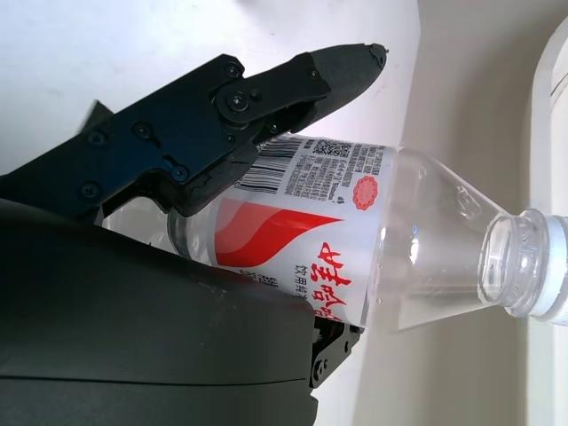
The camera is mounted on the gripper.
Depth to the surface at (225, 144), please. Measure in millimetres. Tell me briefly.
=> The z-distance from the camera to the surface at (225, 144) is 80 millimetres.
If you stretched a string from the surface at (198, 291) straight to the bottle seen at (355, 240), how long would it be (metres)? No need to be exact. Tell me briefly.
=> The 3D distance between the surface at (198, 291) and the bottle seen at (355, 240) comes to 0.04 metres.
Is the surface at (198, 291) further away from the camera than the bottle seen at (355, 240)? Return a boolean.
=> false
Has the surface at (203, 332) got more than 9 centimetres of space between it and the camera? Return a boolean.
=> false
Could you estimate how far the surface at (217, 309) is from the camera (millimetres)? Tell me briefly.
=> The distance from the camera to the surface at (217, 309) is 70 millimetres.
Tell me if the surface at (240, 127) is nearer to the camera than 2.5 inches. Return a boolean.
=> false
